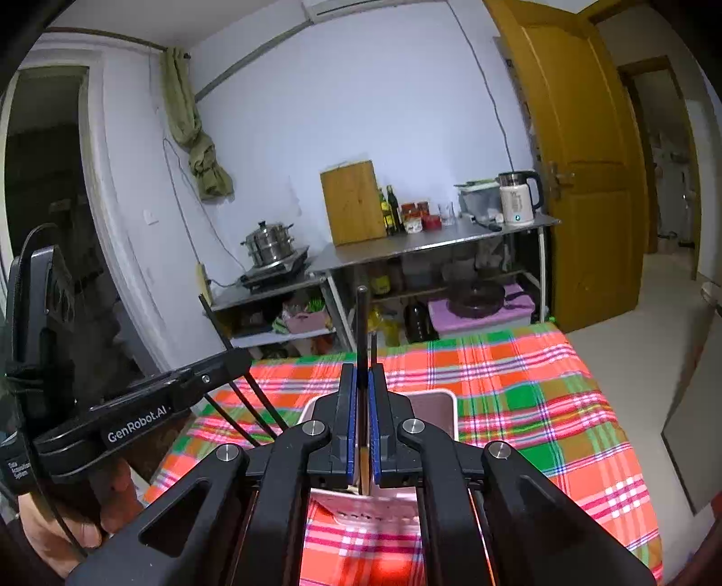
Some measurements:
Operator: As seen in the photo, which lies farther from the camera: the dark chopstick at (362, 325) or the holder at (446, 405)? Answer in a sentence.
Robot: Between the dark chopstick at (362, 325) and the holder at (446, 405), the greater distance from the camera belongs to the holder.
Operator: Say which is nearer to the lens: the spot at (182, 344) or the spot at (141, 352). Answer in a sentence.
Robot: Out of the spot at (182, 344) and the spot at (141, 352), closest to the camera is the spot at (182, 344).
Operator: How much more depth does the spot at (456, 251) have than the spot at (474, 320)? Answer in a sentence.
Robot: The camera's distance to the spot at (456, 251) is greater than its distance to the spot at (474, 320) by 23 centimeters.
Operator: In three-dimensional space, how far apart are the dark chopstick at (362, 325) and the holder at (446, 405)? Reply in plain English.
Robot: Straight-line distance, the dark chopstick at (362, 325) to the holder at (446, 405): 17 centimeters.
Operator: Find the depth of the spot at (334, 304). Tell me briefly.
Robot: The depth of the spot at (334, 304) is 129 centimeters.
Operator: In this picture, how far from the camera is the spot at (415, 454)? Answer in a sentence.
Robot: The camera is separated from the spot at (415, 454) by 7 centimeters.
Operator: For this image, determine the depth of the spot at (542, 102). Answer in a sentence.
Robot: From the viewpoint of this photo, the spot at (542, 102) is 83 centimeters away.
